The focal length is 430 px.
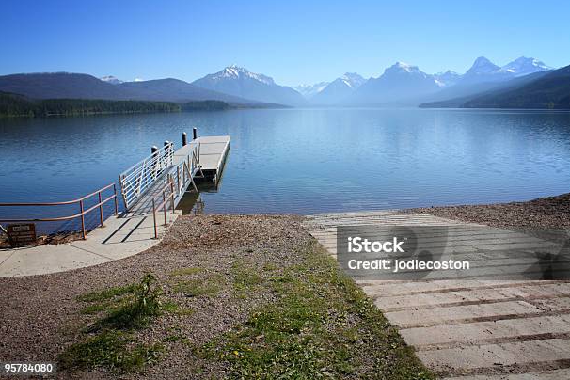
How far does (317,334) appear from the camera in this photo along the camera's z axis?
18.9 feet

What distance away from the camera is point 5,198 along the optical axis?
22.3 meters

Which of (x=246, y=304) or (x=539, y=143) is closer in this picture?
(x=246, y=304)

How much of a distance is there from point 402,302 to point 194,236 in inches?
257

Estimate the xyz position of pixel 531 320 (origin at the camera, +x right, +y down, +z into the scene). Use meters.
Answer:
(3.38, 1.78, 5.95)

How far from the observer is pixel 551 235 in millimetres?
10346

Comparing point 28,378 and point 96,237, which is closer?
point 28,378

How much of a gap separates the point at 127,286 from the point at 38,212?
13538mm

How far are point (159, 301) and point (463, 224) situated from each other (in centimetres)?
888

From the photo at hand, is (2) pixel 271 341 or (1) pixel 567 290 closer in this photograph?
(2) pixel 271 341

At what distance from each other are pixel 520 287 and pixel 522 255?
183 centimetres

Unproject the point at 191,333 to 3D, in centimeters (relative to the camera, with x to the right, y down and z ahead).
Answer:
(-125, 192, 581)

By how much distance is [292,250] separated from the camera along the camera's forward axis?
9.77 metres

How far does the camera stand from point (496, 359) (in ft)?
16.6

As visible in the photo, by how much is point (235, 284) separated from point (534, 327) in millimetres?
4538

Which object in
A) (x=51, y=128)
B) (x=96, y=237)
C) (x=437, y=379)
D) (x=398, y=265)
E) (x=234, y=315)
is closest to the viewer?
(x=437, y=379)

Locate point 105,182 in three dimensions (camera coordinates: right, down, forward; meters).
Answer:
(-10.97, -0.49, 26.61)

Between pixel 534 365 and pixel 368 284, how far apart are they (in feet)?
9.62

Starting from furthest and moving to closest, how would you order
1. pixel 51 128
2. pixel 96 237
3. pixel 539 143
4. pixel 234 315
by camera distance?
pixel 51 128
pixel 539 143
pixel 96 237
pixel 234 315

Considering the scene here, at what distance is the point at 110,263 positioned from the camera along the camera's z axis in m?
9.20

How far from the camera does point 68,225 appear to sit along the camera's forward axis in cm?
1625

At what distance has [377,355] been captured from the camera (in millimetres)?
5231

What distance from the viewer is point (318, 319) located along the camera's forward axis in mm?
6148
